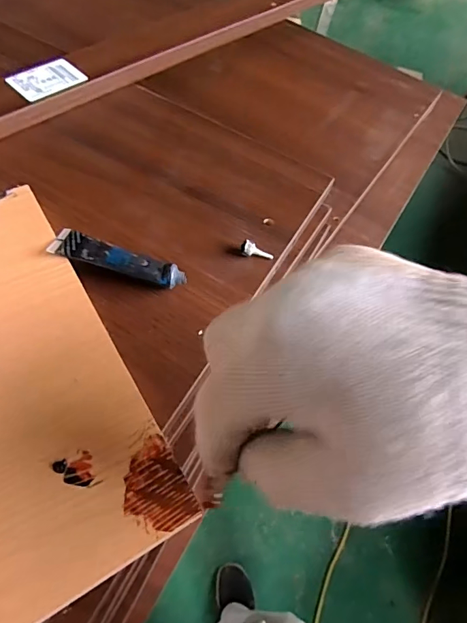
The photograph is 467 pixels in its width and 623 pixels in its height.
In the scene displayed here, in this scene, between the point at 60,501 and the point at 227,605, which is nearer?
the point at 60,501

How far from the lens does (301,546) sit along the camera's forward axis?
4.165 ft

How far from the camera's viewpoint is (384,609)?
1204 millimetres

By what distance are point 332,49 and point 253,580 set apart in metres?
1.306

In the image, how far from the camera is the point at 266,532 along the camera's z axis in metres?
1.262

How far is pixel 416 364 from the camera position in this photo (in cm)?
12.9

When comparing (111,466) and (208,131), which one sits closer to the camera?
(111,466)

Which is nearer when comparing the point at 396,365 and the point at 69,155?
the point at 396,365

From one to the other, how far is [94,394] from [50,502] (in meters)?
0.058

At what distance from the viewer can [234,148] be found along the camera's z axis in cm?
39.8

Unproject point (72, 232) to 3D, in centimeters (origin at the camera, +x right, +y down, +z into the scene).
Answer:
(-11.4, -5.6, 30.8)

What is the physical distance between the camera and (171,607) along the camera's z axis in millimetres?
1146

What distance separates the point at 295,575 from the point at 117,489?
4.038 ft

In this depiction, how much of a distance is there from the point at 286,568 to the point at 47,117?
128.5cm

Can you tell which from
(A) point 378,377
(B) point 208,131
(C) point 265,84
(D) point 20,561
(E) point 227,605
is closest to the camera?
(A) point 378,377

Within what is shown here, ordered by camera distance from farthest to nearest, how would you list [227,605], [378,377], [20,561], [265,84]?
1. [227,605]
2. [265,84]
3. [20,561]
4. [378,377]

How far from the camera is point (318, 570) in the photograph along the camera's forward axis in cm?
125.6

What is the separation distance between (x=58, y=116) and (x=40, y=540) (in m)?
0.340

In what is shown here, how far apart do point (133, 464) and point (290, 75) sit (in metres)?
0.725

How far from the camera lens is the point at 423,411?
12.6 cm

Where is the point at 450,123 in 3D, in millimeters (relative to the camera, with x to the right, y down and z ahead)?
(392, -339, 786)

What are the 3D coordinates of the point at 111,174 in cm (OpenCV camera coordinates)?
(-10.3, -11.5, 36.5)

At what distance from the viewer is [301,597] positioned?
1216 millimetres
